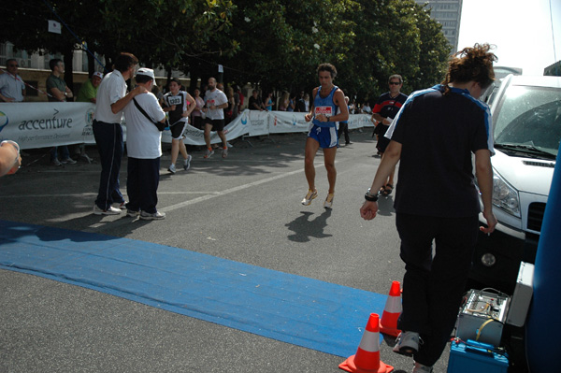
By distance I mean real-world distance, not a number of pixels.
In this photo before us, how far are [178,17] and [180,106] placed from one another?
8.49ft

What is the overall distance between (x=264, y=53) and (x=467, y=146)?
17113 mm

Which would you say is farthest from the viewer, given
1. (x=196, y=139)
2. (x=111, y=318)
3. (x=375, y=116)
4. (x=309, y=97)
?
(x=309, y=97)

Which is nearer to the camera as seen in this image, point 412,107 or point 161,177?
point 412,107

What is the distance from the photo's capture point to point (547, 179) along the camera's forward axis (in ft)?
14.4

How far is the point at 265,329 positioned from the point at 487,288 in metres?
1.62

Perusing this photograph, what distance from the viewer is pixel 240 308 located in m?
4.22

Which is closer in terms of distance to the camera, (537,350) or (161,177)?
(537,350)

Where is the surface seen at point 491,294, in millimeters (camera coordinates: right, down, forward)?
(1399, 713, 3787)

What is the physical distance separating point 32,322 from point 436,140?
9.31ft

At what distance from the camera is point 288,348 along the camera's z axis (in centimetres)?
366

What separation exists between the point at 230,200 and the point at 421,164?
17.3 ft

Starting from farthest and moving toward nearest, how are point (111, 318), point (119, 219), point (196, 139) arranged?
point (196, 139), point (119, 219), point (111, 318)

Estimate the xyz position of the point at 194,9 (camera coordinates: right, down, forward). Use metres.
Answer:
(-1.91, -3.94, 12.72)

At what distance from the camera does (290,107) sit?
1021 inches

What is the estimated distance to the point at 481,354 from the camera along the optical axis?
10.3 feet

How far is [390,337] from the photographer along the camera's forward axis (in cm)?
400

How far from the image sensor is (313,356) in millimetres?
3574

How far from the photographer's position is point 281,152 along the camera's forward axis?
55.6 ft

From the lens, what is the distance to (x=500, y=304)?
363cm

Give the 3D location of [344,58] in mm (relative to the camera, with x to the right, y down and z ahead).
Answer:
(3095, -6189, 27578)

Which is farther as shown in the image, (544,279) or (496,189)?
(496,189)

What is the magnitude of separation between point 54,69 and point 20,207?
5.28 m
